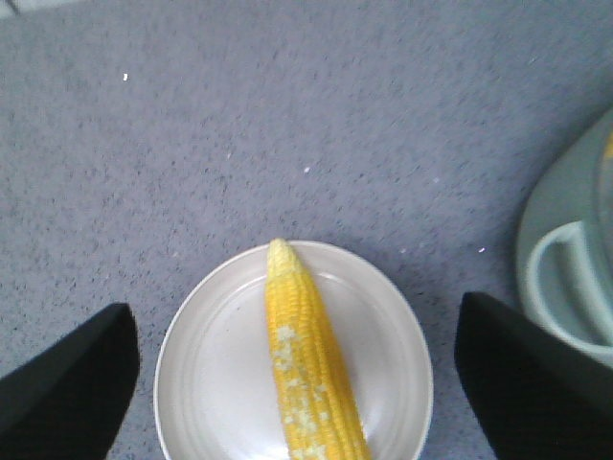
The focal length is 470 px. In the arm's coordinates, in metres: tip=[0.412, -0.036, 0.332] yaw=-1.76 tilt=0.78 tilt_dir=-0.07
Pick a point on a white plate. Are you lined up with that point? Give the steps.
White plate: at (214, 392)
Going straight down, the gripper lands at: (322, 378)
Error right in the picture ≈ -0.080 m
Error up in the picture ≈ -0.006 m
Picture right, in the arm's axes = (cos(yaw), sin(yaw)) = (cos(-1.76), sin(-1.76)) = (-0.188, -0.982)
Picture up, in the arm's axes = (-sin(yaw), cos(yaw)) = (0.982, -0.188)
Move = error right * picture right + error up * picture up = -0.080 * (-0.188, -0.982) + (-0.006) * (0.982, -0.188) = (0.009, 0.080) m
Goal = tip + move = (0.412, -0.036) + (0.009, 0.080) = (0.421, 0.044) m
Distance to move = sqrt(0.009^2 + 0.080^2) = 0.081 m
Lined up (within 0.02 m)? 0.081 >= 0.02, so no
